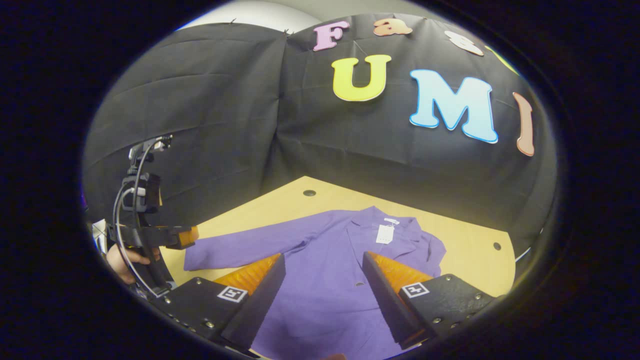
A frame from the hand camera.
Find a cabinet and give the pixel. The camera can't see the cabinet from here.
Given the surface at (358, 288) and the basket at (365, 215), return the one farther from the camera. No basket in view, so I can't say.
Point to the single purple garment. (325, 259)
